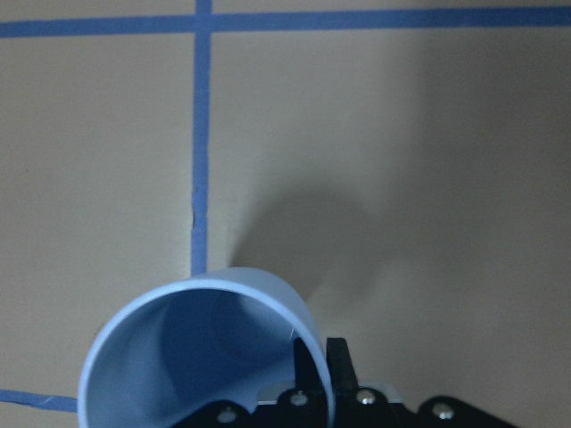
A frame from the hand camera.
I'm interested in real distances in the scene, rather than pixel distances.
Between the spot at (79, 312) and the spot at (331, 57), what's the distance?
approx. 224 millimeters
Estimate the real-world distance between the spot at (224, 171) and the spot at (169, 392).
approx. 125 millimeters
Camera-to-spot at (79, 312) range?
approx. 269 millimeters
